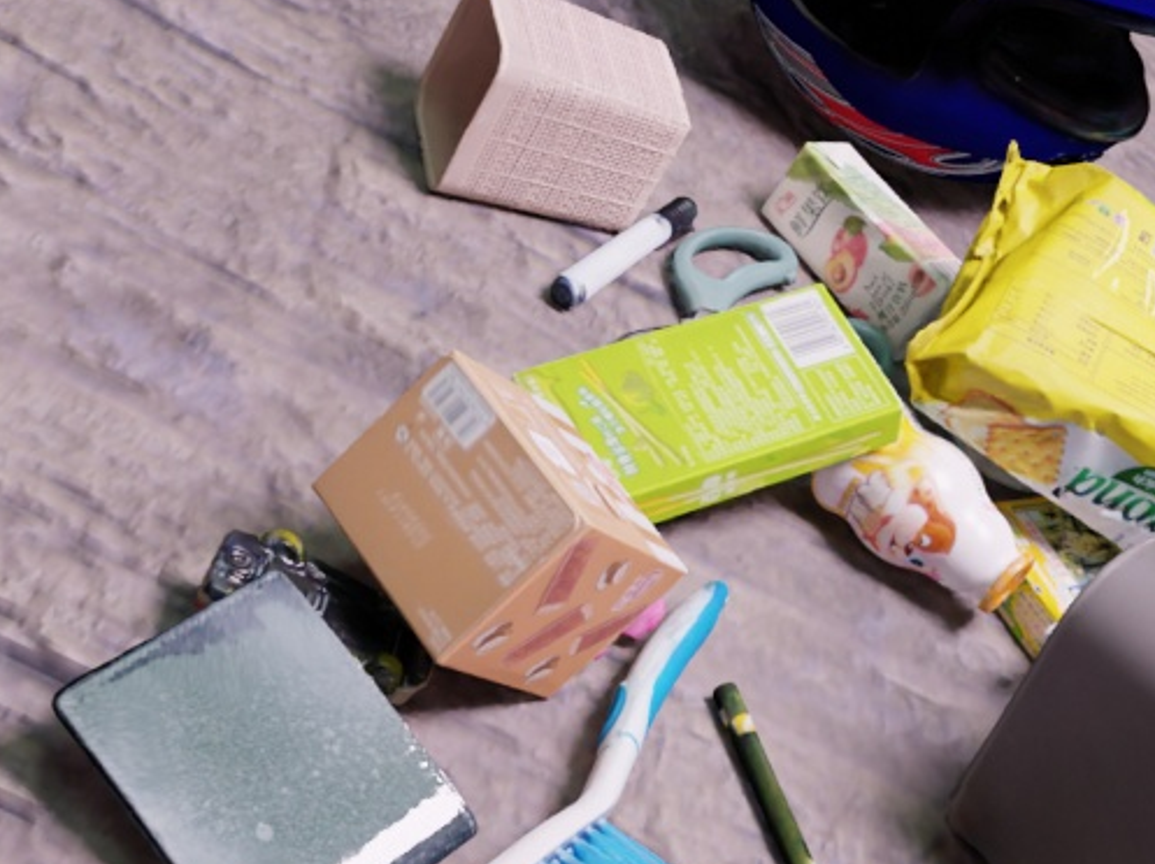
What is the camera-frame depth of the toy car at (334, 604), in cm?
78.5
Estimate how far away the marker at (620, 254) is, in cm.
107.3
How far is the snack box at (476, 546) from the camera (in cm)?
80.8
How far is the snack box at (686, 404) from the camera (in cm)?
94.7
